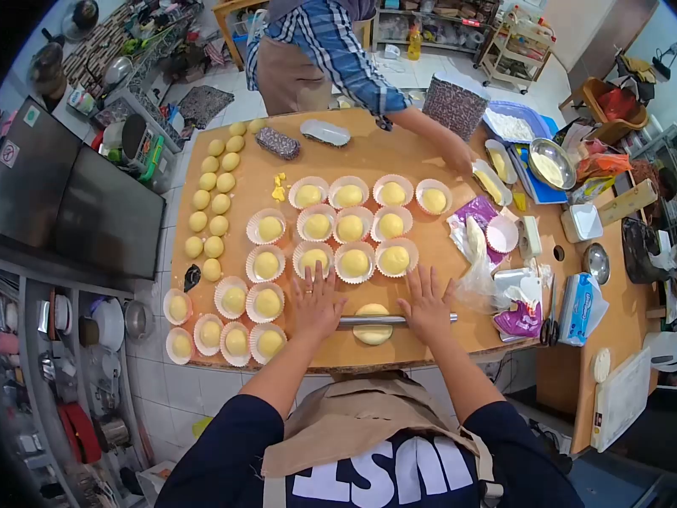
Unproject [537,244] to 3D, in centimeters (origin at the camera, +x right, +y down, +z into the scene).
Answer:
(49.2, -3.0, 51.1)

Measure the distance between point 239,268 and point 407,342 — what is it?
434mm

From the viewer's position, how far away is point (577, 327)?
1.409 ft

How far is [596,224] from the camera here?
0.497 metres

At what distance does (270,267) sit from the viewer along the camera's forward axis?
58.8cm

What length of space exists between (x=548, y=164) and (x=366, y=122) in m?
0.560

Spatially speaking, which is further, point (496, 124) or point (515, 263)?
point (496, 124)

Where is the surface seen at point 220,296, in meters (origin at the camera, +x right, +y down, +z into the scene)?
(-0.282, 0.098, 0.568)

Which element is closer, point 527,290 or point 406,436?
point 406,436

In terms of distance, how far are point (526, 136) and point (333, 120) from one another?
0.609 meters

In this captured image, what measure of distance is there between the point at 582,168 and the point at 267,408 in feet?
3.130

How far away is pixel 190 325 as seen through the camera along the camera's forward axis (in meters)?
0.555

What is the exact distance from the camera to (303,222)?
59.9 centimetres

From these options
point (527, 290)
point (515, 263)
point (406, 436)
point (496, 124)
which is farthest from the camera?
point (496, 124)

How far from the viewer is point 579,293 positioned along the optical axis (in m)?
0.453

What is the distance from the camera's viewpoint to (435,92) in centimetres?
52.7

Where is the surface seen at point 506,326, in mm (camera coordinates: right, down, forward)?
(363, 156, 467)

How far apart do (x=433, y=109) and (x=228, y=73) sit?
2.177 meters

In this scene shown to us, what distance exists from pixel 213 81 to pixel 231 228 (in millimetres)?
2233

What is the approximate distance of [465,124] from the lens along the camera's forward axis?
558 millimetres

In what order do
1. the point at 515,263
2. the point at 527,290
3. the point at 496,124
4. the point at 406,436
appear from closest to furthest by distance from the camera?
1. the point at 406,436
2. the point at 527,290
3. the point at 515,263
4. the point at 496,124

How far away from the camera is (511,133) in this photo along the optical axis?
63.1 cm

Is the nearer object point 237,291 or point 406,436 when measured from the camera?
point 406,436
